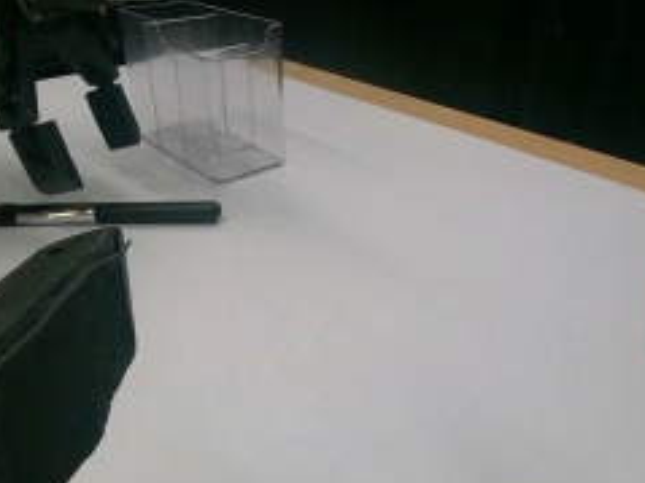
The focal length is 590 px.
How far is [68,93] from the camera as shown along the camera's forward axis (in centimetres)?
57.2

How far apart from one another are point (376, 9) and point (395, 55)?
139 mm

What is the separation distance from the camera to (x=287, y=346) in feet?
0.857

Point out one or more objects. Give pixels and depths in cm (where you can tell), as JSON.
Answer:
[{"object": "brush", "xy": [103, 214], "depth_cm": 35.2}, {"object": "clear plastic organiser", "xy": [211, 84]}]

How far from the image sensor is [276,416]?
227mm

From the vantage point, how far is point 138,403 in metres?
0.233

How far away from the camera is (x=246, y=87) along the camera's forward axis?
1.261 feet

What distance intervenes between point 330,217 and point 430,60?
4.619ft

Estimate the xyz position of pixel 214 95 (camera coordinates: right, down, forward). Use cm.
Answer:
(-6.9, -9.4, 37.5)

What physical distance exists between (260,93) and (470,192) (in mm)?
157

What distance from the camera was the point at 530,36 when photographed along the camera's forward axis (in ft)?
5.039

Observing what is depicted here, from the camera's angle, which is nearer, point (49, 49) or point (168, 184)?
point (49, 49)

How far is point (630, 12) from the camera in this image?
5.842 feet

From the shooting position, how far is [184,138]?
1.364 ft

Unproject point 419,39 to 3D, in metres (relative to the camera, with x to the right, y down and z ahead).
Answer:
(0.274, -0.569, 1.614)

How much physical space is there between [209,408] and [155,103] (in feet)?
0.890

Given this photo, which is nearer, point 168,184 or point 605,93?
point 168,184

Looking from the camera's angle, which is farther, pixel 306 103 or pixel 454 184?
pixel 306 103
